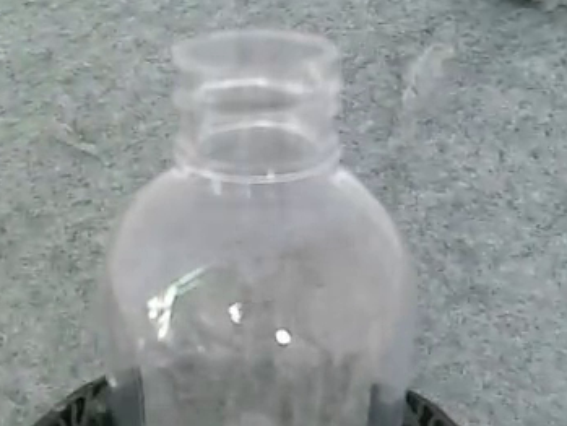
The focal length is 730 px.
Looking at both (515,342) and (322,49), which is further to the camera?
(322,49)

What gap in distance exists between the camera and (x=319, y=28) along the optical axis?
0.41 meters

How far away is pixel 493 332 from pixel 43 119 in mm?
231

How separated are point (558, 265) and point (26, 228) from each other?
0.23 meters

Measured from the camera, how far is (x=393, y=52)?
396 millimetres

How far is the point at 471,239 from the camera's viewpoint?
1.063 ft

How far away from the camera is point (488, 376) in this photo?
0.28 meters

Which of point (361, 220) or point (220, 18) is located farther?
point (220, 18)

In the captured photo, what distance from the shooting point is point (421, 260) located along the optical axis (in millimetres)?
316

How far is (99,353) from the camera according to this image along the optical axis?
0.935 feet

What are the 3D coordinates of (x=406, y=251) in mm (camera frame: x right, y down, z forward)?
(54, 17, 318)

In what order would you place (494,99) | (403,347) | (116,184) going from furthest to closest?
(494,99) → (116,184) → (403,347)

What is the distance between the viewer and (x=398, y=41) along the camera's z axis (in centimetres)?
40.1

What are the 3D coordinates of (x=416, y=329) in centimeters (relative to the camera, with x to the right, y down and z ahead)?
(5.4, 4.7, 29.6)

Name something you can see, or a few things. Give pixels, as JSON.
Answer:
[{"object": "clear bottle", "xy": [257, 295]}]

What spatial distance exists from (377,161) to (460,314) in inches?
3.40

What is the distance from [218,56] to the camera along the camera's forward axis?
38.4cm

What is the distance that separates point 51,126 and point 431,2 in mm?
218
